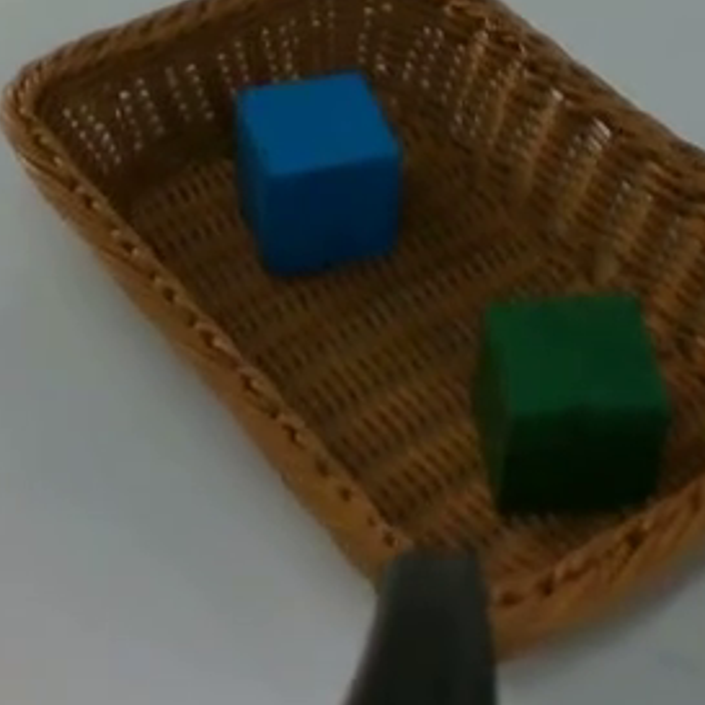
1. In this picture, how far from the camera is the blue cube at (318, 156), in cm? Leave out the unit.
54.9
2. Not the length, the width: how wide is the green cube at (569, 396), in cm? Leave out the unit.
6.1
3. How far into the scene is the green cube at (569, 396), counting from the camera, in cm? Leave out the unit.
46.9
